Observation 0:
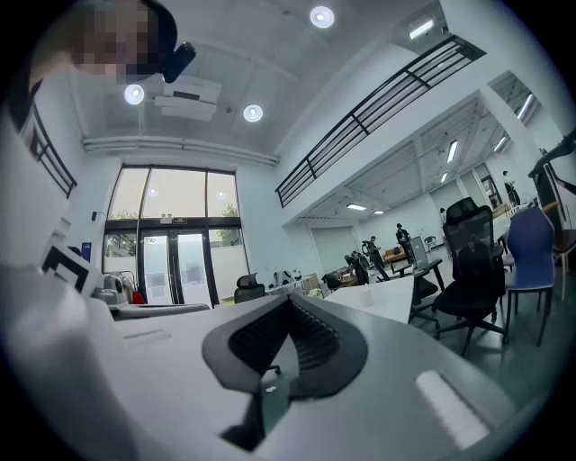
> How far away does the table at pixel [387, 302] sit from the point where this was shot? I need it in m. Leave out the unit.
0.64
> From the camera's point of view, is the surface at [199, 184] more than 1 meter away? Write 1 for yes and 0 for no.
1
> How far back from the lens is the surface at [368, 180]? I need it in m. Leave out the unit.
2.98
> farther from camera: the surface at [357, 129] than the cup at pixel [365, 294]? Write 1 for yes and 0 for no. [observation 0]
1
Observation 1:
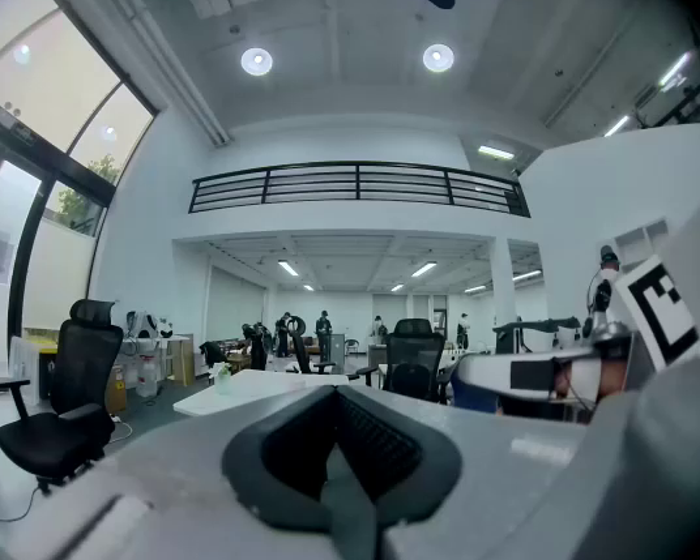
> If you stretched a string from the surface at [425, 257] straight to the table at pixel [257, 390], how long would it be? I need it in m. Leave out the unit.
4.06
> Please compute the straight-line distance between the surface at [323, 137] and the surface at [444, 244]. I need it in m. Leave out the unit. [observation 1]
3.01
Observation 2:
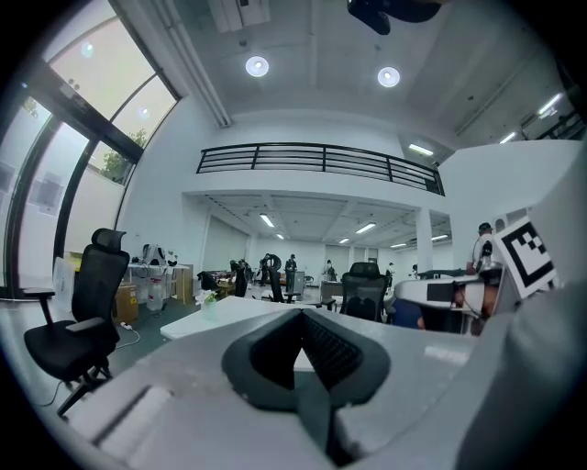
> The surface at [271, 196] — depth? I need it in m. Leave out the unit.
2.99
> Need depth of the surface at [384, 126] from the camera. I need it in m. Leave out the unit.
2.69
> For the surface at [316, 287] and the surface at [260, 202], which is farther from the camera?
surface at [316, 287]
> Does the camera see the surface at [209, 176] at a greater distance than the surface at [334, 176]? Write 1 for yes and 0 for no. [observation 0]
1
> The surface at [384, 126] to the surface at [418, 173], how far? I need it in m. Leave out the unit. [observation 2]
1.53
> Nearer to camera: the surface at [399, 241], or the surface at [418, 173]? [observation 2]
surface at [418, 173]
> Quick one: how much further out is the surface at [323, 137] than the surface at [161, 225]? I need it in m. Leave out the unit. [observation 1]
0.92
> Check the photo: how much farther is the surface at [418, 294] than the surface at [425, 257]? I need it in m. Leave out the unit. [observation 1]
1.90
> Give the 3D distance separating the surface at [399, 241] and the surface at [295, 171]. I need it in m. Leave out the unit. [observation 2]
5.22
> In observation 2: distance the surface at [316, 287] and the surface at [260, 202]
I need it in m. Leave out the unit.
3.92
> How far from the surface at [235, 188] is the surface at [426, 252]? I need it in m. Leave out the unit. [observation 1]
3.83
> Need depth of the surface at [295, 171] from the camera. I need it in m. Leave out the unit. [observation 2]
2.41
